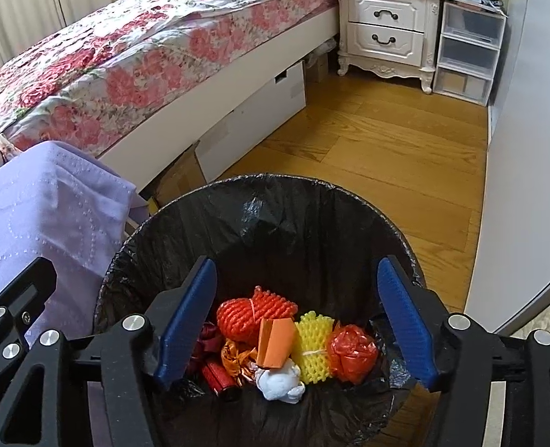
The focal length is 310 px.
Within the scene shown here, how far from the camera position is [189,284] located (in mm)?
98

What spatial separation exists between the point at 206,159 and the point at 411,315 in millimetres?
1035

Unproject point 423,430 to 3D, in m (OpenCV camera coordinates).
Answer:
(0.320, 0.490, 0.532)

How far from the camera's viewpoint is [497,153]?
83.7 centimetres

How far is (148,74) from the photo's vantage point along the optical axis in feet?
2.167

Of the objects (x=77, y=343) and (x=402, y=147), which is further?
(x=402, y=147)

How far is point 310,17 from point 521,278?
4.192 ft

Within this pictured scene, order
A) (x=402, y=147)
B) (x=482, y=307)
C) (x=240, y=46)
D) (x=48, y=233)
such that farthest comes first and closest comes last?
(x=402, y=147), (x=240, y=46), (x=482, y=307), (x=48, y=233)

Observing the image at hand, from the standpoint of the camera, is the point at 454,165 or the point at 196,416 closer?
the point at 196,416

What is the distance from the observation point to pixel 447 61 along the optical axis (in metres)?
1.212

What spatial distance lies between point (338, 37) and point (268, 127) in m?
0.721

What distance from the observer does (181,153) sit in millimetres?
911

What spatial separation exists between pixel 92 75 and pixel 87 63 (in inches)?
1.50

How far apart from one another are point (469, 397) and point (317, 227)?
0.837 feet

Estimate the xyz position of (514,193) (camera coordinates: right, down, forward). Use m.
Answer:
(0.552, -0.052, 0.558)

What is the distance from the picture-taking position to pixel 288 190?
301 mm

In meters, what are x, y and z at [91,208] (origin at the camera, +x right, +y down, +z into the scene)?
(-0.205, -0.010, 0.300)

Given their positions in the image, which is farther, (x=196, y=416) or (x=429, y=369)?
(x=196, y=416)

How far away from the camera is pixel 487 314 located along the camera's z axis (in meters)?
0.489

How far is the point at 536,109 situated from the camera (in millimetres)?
467

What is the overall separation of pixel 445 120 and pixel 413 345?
1.448 meters

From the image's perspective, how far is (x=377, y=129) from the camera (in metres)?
1.223

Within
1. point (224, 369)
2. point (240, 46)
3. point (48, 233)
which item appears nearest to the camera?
point (48, 233)
